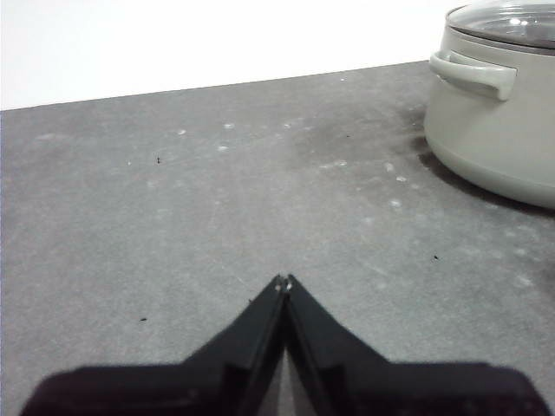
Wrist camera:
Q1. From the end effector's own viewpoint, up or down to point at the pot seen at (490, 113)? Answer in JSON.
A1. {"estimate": "up"}

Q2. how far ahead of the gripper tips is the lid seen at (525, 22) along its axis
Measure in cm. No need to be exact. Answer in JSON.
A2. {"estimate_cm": 35}

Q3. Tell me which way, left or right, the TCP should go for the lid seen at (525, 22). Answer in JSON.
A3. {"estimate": "right"}

